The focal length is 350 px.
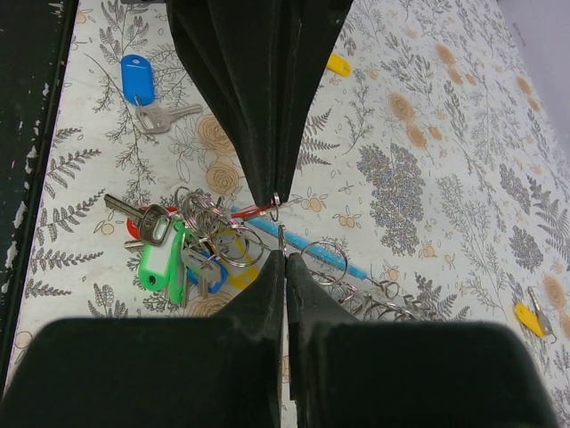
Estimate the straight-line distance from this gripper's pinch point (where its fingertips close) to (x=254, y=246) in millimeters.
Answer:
109

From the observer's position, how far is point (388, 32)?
46.3 cm

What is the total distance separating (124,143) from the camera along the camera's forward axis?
24.4cm

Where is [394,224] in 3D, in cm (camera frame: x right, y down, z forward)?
(10.1, 0.6, 33.3)

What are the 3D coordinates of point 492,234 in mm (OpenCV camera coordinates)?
(237, 19, 400)

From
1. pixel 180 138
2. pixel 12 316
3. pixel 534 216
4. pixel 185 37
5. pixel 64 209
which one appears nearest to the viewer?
pixel 185 37

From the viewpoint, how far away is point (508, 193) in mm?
448

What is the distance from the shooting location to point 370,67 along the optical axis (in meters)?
0.413

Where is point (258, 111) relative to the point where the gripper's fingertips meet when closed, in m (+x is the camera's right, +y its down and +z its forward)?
(-0.009, -0.053, -0.036)

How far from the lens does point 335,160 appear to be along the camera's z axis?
33.0cm

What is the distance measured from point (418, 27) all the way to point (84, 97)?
47.0 centimetres

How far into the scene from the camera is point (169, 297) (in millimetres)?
214

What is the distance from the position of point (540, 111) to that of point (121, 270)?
69.2 cm

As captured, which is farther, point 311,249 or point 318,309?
point 311,249

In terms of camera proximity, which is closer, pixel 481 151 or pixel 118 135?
pixel 118 135

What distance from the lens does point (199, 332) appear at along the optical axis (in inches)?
1.32

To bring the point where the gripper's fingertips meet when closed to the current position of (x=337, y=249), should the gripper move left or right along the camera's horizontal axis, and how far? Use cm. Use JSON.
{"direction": "right", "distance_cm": 4.2}

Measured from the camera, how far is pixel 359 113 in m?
0.372

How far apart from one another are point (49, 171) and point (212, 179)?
0.341ft

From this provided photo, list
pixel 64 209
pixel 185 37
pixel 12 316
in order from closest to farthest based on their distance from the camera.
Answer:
pixel 185 37 → pixel 12 316 → pixel 64 209

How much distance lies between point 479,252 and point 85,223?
14.65 inches

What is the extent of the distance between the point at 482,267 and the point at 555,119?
1.375ft

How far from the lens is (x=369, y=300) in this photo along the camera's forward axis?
0.937 feet

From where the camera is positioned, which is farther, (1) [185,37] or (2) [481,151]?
(2) [481,151]

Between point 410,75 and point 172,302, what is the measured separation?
0.402 meters

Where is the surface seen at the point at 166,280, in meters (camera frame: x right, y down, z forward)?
(-0.074, 0.038, 0.212)

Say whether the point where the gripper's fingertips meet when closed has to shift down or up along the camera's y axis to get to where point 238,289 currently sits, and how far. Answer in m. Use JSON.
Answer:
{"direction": "down", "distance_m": 0.031}
